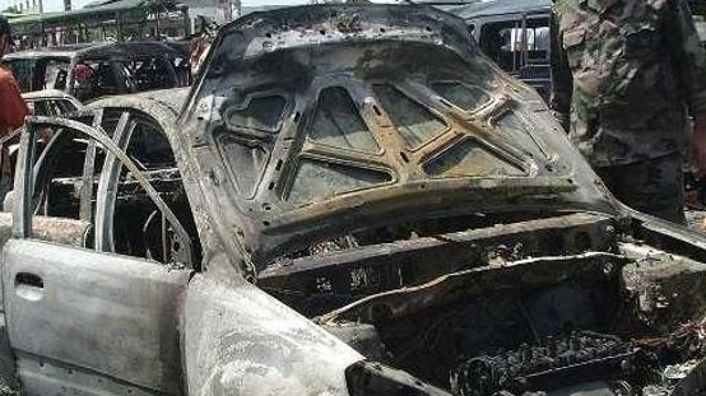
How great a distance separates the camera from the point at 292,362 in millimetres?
2988

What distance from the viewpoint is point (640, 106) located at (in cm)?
493

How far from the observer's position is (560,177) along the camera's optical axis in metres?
4.27

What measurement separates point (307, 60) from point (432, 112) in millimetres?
540

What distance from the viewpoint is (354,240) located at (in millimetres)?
3989

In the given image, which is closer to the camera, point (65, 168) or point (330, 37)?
point (330, 37)

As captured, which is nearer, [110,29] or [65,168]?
[65,168]

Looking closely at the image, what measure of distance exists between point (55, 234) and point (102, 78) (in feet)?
26.3

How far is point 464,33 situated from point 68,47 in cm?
914

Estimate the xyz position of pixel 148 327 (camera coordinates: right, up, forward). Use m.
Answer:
(-0.70, -0.45, 3.62)

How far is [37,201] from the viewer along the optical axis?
16.0 feet

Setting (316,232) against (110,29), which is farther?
(110,29)

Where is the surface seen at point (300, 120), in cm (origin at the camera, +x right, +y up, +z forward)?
(-20, 30, 404)

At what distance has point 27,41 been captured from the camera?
75.3 feet

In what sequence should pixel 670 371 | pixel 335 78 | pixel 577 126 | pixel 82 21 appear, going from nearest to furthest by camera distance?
pixel 670 371 < pixel 335 78 < pixel 577 126 < pixel 82 21

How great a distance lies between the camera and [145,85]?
12644mm

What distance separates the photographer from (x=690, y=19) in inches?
192

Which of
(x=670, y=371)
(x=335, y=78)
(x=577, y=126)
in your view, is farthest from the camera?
(x=577, y=126)

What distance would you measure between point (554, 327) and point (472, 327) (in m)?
0.33

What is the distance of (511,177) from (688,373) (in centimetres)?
123

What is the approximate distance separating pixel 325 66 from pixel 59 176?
2008 millimetres

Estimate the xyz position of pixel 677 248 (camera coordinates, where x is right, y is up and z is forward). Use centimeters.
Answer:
(122, -19, 408)

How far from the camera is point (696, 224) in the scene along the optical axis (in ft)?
30.0
